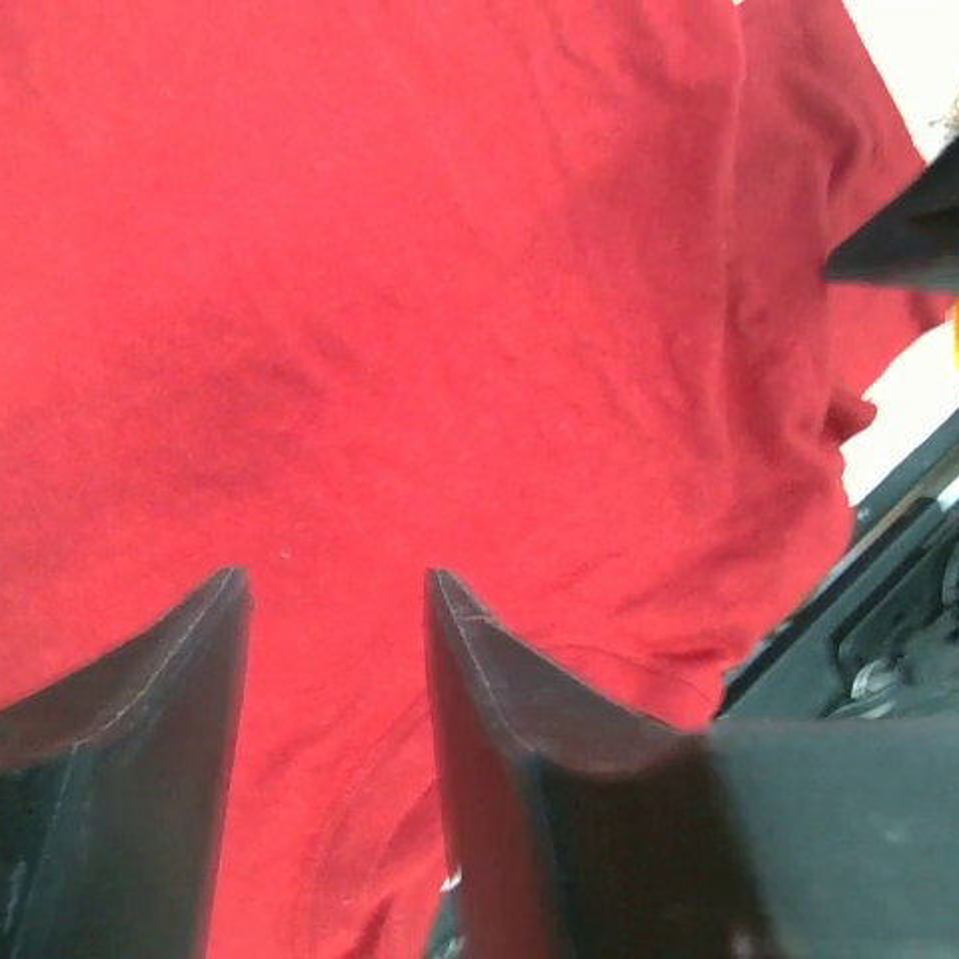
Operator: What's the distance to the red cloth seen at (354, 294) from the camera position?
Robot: 10.5 inches.
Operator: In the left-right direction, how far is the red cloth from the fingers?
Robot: Right 0.1 inches.
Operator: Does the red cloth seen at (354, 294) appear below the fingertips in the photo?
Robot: No.
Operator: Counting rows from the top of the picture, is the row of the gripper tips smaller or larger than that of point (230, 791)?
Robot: Smaller.
